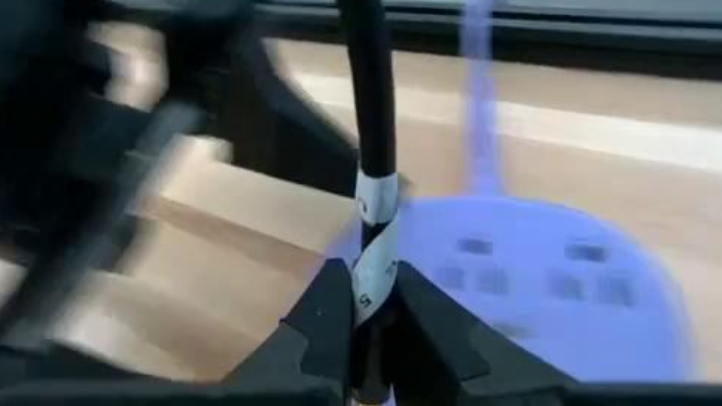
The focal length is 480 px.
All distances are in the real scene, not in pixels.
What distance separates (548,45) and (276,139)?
157 mm

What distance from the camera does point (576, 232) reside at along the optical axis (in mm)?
156

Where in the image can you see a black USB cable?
(366, 128)

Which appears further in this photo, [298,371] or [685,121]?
[685,121]

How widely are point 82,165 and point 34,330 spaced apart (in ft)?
0.141

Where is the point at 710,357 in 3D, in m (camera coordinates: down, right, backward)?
(0.047, 0.105, -0.154)

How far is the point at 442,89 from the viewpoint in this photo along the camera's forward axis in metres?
0.261

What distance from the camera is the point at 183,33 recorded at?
0.516 feet

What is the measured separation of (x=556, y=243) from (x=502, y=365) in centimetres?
10.1

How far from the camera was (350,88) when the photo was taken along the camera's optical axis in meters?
0.281

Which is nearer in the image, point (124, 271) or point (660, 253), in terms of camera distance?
point (660, 253)

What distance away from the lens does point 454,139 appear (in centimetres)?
23.7

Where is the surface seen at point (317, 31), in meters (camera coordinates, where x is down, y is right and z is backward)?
(-0.113, -0.029, -0.317)

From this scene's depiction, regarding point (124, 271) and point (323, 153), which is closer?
point (323, 153)

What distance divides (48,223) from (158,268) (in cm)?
10.8

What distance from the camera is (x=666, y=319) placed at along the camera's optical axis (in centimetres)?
13.5

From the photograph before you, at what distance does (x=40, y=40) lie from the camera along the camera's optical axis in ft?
0.301

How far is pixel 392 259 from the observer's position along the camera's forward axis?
8.8 centimetres
